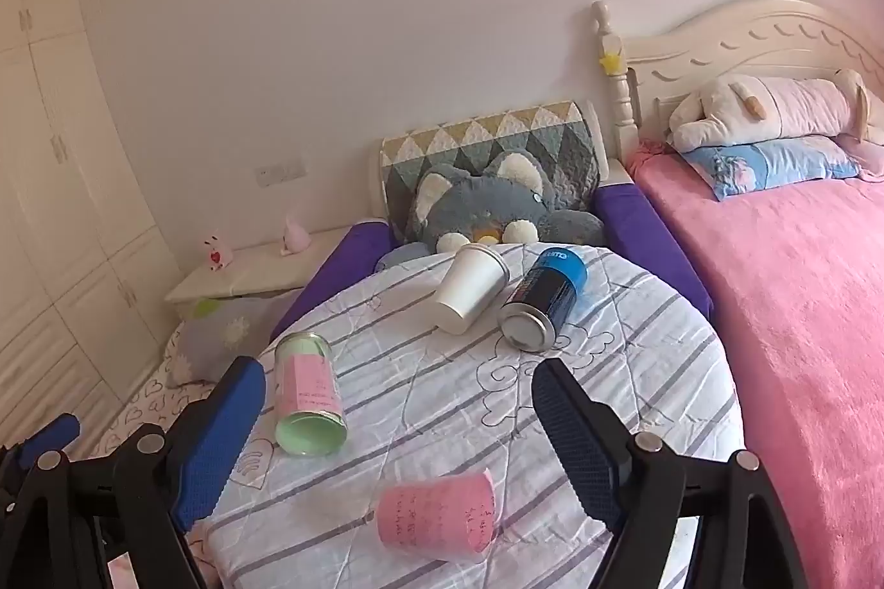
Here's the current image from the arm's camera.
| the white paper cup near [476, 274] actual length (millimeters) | 111 |
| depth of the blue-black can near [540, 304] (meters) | 0.36 |
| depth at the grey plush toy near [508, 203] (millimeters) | 1021 |
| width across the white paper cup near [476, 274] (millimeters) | 60 |
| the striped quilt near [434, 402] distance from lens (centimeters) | 37 |
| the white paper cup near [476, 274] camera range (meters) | 0.45 |
